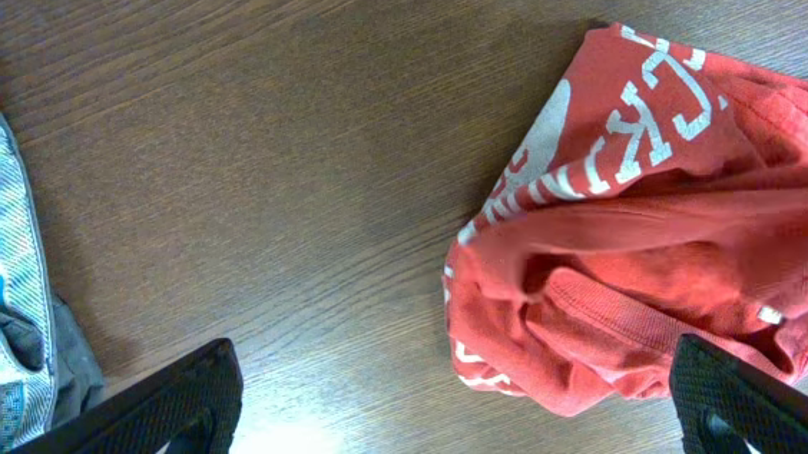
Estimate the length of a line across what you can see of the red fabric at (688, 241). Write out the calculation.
Actual size ≈ 18.4 cm
Edge pixels: (645, 396), (739, 62)
Size in the image = √((739 − 645)² + (396 − 62)²) = 347 px
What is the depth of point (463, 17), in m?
0.247
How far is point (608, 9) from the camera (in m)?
0.247
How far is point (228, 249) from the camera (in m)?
0.276
